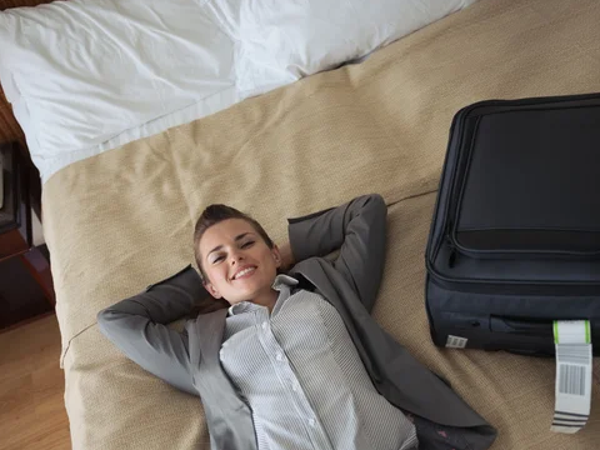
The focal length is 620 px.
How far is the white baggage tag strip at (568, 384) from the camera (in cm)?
110.4
